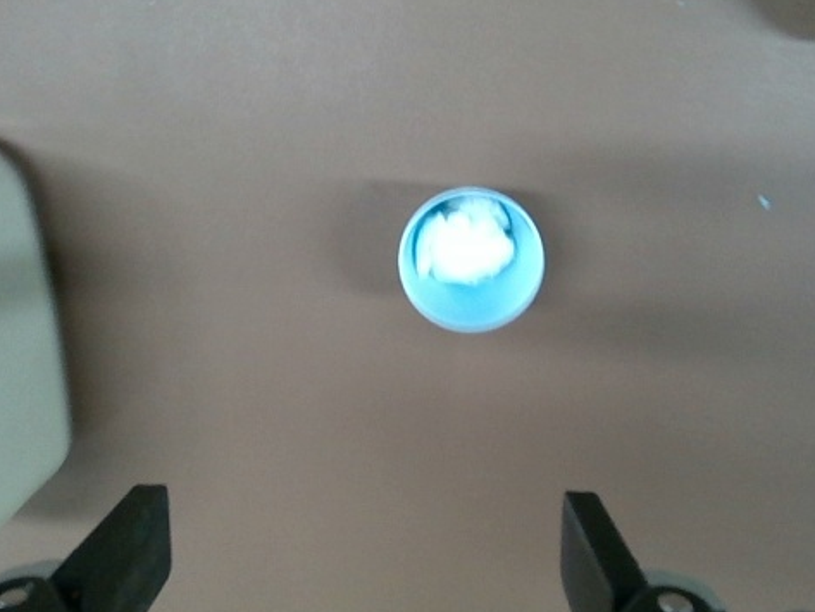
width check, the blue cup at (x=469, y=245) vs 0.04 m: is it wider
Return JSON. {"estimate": true}
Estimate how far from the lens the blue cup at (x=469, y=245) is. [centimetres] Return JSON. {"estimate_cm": 39.5}
